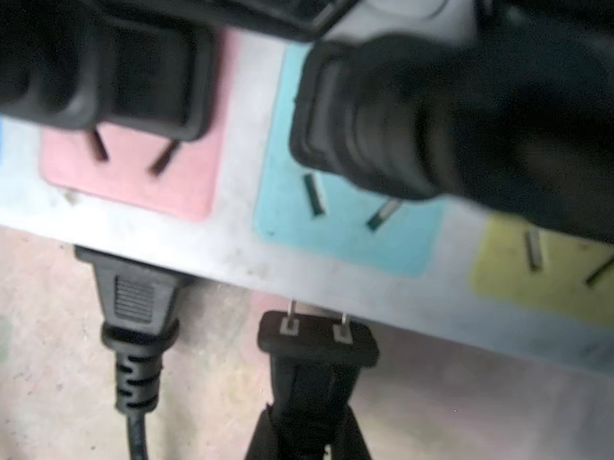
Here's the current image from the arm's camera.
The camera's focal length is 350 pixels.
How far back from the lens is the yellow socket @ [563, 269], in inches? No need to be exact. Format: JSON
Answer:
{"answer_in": 3}
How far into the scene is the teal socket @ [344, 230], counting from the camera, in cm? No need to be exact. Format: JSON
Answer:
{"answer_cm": 7}
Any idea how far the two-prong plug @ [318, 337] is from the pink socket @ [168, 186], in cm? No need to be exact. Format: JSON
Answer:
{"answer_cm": 5}
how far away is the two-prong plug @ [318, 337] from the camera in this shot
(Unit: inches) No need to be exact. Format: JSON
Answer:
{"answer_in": 3}
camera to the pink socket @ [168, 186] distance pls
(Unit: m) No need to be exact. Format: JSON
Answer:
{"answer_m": 0.07}
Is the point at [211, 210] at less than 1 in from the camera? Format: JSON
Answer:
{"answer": false}
